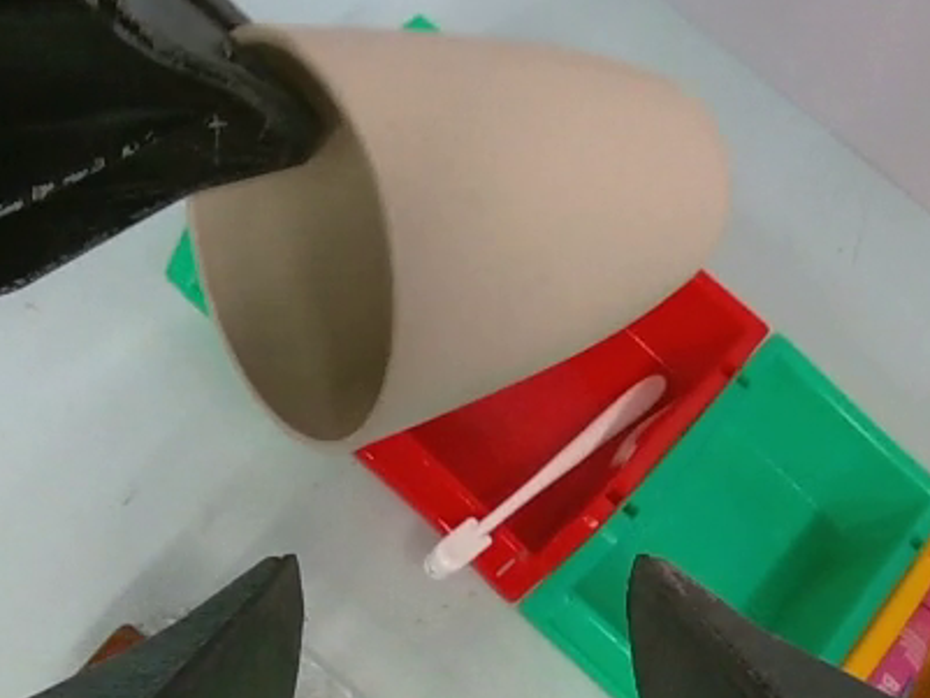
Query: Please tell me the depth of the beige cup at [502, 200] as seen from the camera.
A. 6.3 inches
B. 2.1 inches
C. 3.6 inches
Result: A
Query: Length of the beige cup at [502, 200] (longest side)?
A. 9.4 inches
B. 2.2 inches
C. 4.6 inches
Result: C
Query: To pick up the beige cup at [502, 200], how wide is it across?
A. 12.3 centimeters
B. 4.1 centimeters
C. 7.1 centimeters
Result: C
